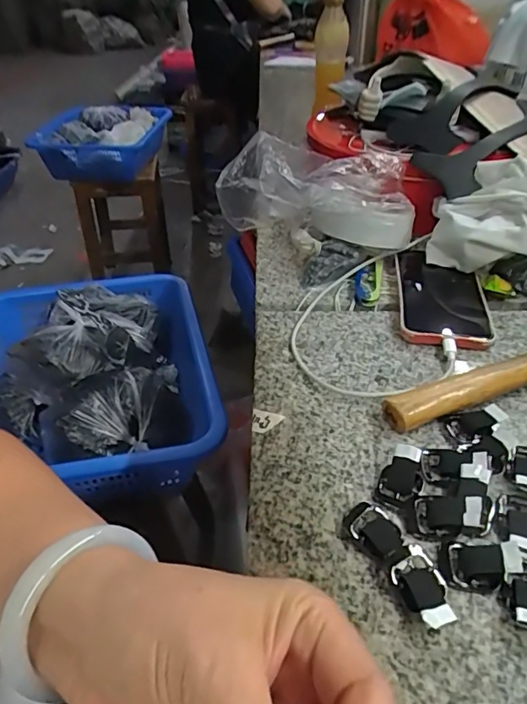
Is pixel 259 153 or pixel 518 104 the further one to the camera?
pixel 518 104

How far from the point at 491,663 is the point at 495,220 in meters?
0.37

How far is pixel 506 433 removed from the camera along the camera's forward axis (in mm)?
328

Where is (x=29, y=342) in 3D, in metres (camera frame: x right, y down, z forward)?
(-0.317, -0.013, 0.700)

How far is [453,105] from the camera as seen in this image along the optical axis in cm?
56.8

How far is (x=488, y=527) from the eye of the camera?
11.46 inches

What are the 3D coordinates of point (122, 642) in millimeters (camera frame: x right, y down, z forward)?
(-47, 96, 175)

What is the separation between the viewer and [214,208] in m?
2.80

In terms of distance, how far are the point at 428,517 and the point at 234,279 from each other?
4.224 feet

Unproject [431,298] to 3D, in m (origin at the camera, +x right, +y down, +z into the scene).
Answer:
(0.170, -0.054, 0.524)

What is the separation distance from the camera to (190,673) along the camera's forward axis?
0.509ft

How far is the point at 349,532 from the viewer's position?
11.36 inches

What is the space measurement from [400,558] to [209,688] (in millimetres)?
149

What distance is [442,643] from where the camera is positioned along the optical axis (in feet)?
0.81

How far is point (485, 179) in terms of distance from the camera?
51.3 cm

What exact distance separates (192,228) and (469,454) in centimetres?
239.9

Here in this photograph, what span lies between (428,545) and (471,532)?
25mm

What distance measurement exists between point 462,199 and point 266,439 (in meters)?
0.33

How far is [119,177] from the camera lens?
158.3 cm

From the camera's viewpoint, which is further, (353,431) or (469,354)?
(469,354)

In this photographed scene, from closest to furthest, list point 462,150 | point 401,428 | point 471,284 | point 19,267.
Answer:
point 401,428 → point 471,284 → point 462,150 → point 19,267

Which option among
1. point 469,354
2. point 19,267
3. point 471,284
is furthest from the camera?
point 19,267

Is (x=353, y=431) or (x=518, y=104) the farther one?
(x=518, y=104)
